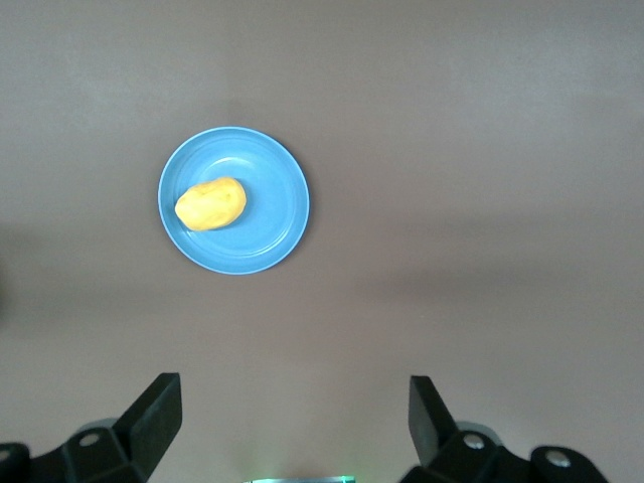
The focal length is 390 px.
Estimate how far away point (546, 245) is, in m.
0.571
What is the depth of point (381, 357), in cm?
60.7
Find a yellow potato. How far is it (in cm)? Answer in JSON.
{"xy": [211, 205], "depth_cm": 48.6}
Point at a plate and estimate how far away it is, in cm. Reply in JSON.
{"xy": [258, 240], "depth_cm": 54.8}
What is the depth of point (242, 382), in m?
0.610
